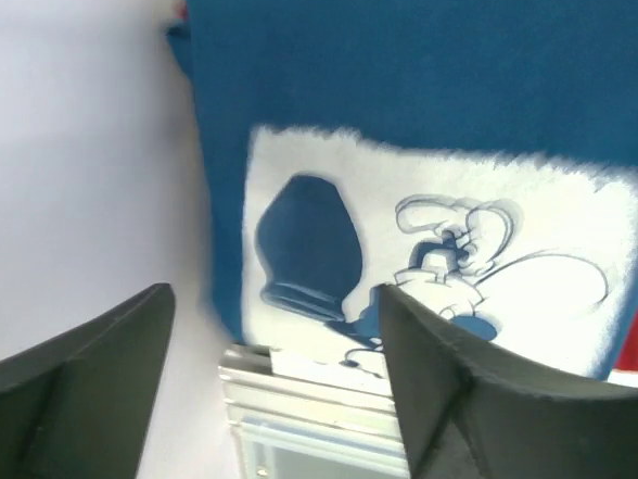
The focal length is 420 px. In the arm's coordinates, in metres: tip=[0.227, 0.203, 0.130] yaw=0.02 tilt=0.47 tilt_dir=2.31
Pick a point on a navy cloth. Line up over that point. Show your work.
Navy cloth: pixel (487, 54)
Where the gripper would land: (336, 186)
Gap right in the picture ≈ 0.062 m
Gap up in the picture ≈ 0.071 m
Picture right, in the arm's axes = (cos(yaw), sin(yaw)) = (cos(0.02), sin(0.02)) = (1.000, 0.020)
Picture up, in the arm's axes = (-sin(yaw), cos(yaw)) = (-0.020, 1.000)
Move = gap right × picture right + gap up × picture up = 0.062 × (1.000, 0.020) + 0.071 × (-0.020, 1.000) = (0.061, 0.072) m
Target = tip + move = (0.227, 0.203) + (0.061, 0.072) = (0.288, 0.275) m
Distance to move = √(0.061² + 0.072²) = 0.094 m
Lined up already (within 0.02 m)? 0.094 ≥ 0.02, so no
